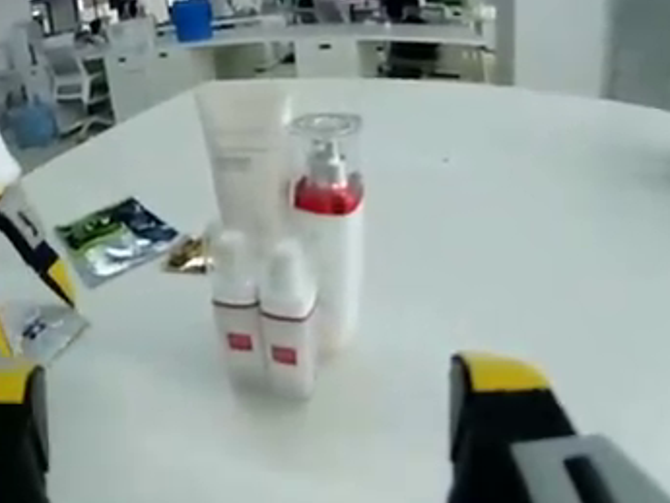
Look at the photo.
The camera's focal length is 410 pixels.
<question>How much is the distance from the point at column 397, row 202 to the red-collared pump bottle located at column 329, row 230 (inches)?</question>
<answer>10.5</answer>
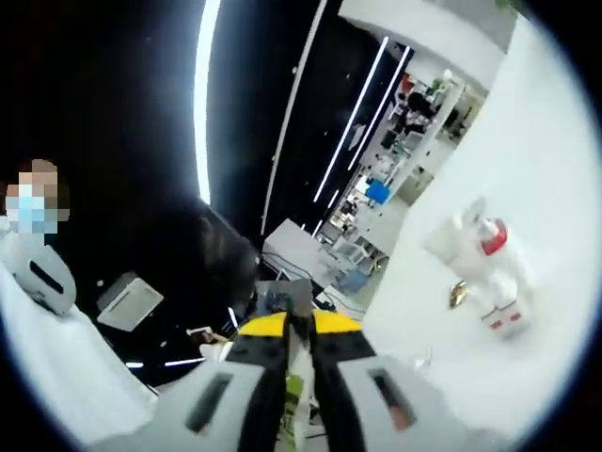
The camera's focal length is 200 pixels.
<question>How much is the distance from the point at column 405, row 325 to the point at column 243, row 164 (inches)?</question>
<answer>110.2</answer>
